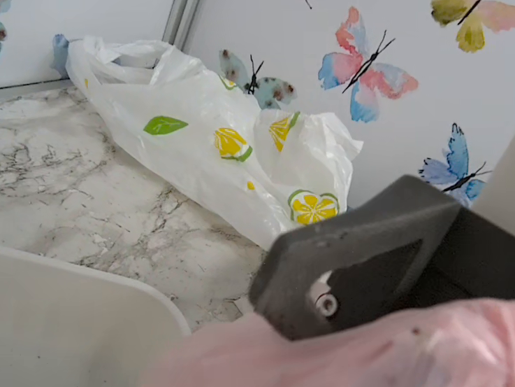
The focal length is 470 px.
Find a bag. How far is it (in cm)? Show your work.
Location: (260, 164)
Edge pixels: (180, 190), (227, 80)
Apparent size = sqrt((227 - 180)^2 + (190 - 80)^2) = 120 px
Actual size ≈ 15.4 cm
Depth = focal length * actual size / apparent size = 470 * 15.4 / 120 = 60.3 cm
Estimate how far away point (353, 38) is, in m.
0.719
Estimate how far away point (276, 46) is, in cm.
77.0
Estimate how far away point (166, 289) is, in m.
0.468
